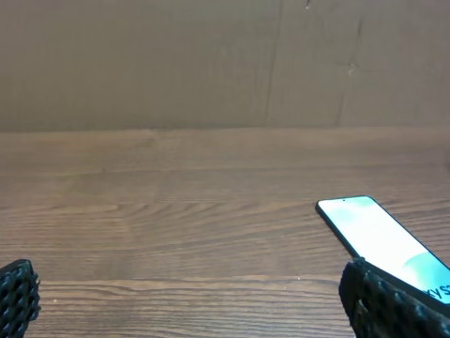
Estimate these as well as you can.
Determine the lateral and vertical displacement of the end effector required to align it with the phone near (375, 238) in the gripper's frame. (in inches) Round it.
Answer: right: 8 in; down: 5 in
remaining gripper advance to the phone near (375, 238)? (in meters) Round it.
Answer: 0.19 m
